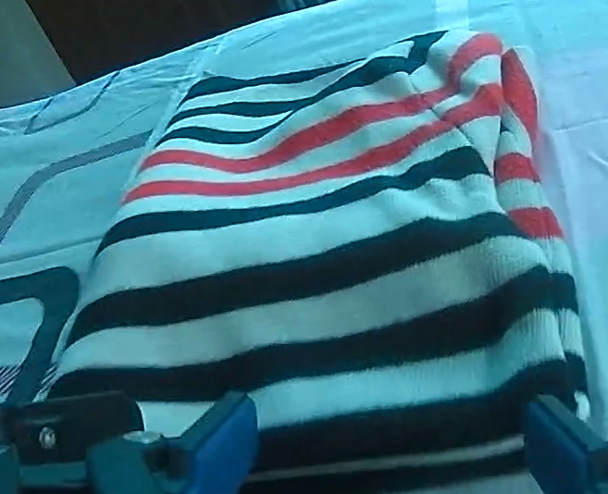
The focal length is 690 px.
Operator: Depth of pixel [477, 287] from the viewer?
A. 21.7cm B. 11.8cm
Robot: A.
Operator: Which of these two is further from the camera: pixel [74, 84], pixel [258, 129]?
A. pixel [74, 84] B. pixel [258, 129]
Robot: A.
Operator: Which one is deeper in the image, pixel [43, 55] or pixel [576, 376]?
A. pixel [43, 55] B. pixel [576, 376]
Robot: A.
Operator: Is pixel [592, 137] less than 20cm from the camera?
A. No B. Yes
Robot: A.
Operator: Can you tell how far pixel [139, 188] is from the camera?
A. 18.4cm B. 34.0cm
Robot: B.
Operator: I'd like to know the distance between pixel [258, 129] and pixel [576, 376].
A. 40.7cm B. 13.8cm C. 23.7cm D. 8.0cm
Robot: C.
